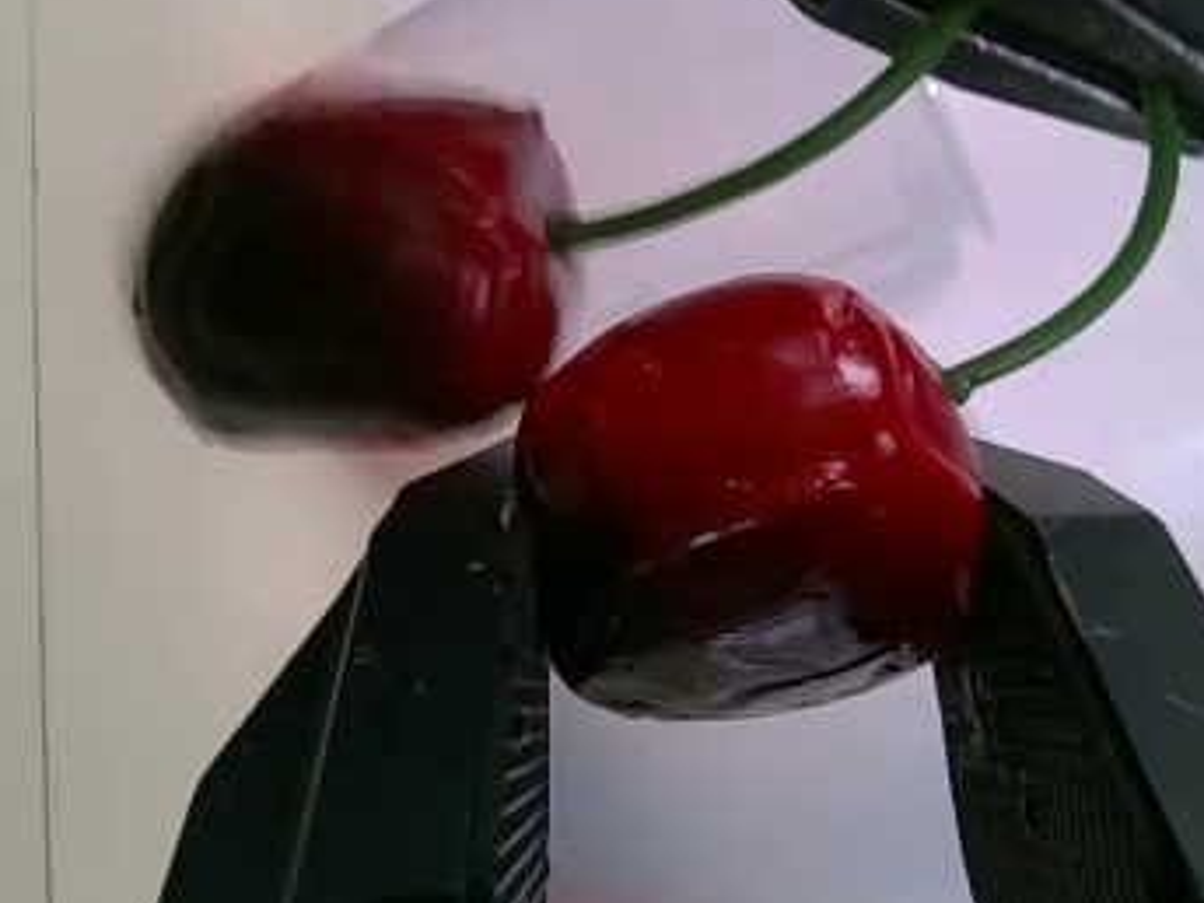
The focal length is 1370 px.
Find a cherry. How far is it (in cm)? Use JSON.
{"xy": [750, 477], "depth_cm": 7.4}
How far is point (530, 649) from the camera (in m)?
0.085
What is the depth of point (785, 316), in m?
0.079
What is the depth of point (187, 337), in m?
0.088
